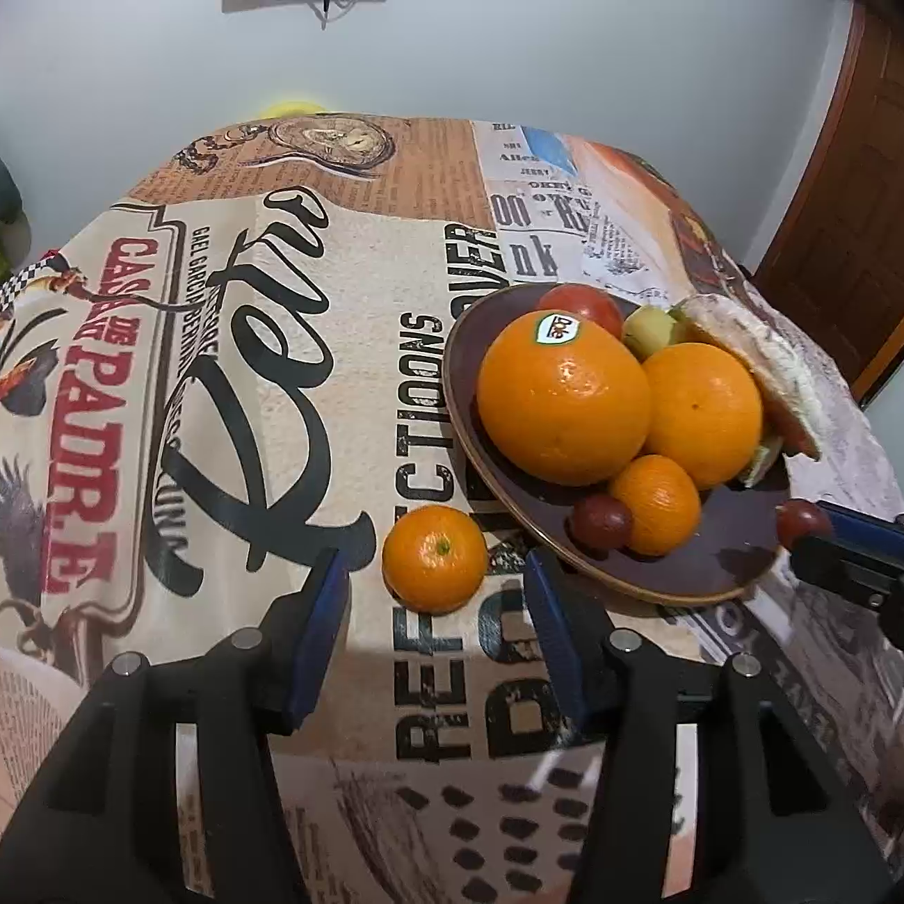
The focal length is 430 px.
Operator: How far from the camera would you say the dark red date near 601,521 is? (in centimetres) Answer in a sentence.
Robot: In this image, the depth of the dark red date near 601,521 is roughly 12.9 cm.
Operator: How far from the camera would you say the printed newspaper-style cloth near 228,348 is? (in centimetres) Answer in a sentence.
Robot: In this image, the depth of the printed newspaper-style cloth near 228,348 is roughly 17.8 cm.
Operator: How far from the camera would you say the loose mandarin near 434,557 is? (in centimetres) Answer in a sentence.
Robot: In this image, the depth of the loose mandarin near 434,557 is roughly 12.4 cm.
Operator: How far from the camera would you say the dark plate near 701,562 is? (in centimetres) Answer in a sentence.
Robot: In this image, the depth of the dark plate near 701,562 is roughly 14.9 cm.
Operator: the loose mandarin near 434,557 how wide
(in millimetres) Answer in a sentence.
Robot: From the image, the width of the loose mandarin near 434,557 is estimated at 33 mm.
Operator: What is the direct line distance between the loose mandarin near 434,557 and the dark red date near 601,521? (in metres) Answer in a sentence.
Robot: The distance from the loose mandarin near 434,557 to the dark red date near 601,521 is 0.054 m.
